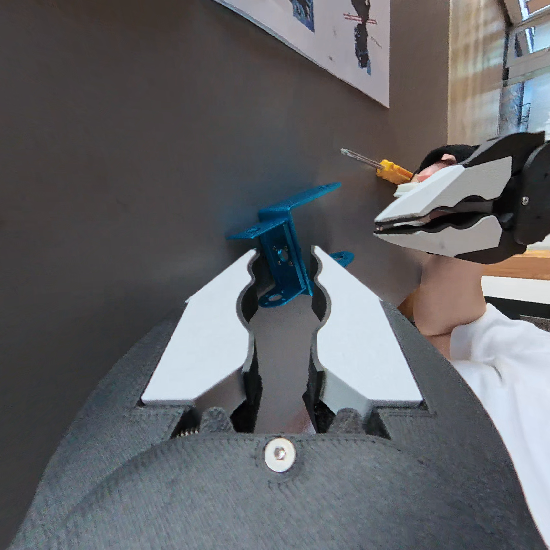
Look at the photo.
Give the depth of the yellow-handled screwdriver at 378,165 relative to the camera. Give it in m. 0.236
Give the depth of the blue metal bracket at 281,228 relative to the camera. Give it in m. 0.144
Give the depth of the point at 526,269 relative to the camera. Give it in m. 1.746
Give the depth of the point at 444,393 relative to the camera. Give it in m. 0.062
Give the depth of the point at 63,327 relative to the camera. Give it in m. 0.100
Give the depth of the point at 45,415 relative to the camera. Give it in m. 0.099
